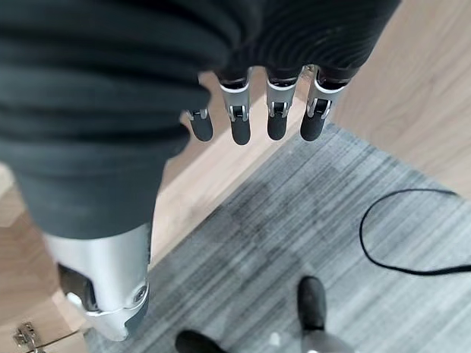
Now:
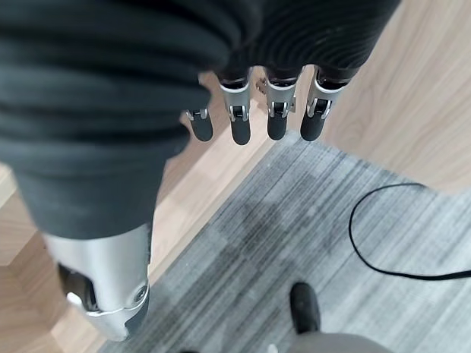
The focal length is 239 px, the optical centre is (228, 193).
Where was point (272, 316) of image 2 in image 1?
[278, 306]
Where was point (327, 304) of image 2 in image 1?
[334, 301]
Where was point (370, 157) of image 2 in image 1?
[402, 156]
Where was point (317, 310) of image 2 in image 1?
[325, 305]
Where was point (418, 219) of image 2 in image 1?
[440, 226]
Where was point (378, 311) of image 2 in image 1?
[385, 313]
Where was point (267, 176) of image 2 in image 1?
[287, 164]
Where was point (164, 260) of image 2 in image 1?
[171, 240]
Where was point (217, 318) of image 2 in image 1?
[221, 301]
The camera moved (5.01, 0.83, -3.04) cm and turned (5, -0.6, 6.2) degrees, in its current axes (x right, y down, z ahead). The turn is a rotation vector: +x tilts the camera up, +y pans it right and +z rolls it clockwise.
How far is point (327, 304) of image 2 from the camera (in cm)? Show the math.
Match in image 1: (334, 301)
Lens distortion: small
With the camera's turn undone = (334, 301) rotated by (-5, 0.6, -6.2) degrees = (354, 315)
Disparity in x = 354 − 327 = 27 px
Pixels from centre = 354 − 228 = 126 px
Depth = (focal length × move right − pixels from centre × move ahead) ÷ disparity = (239 × 5.01 − 126 × (-3.04)) ÷ 27 = (1197.39 − (-383.04)) ÷ 27 = 1580.43 ÷ 27 = 58.5 cm
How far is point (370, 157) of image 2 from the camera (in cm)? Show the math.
Match in image 1: (402, 156)
Lens distortion: small
With the camera's turn undone = (402, 156) rotated by (-5, 0.6, -6.2) degrees = (400, 158)
Disparity in x = 400 − 370 = 30 px
Pixels from centre = 400 − 228 = 172 px
Depth = (focal length × move right − pixels from centre × move ahead) ÷ disparity = (239 × 5.01 − 172 × (-3.04)) ÷ 30 = (1197.39 − (-522.88)) ÷ 30 = 1720.27 ÷ 30 = 57.3 cm
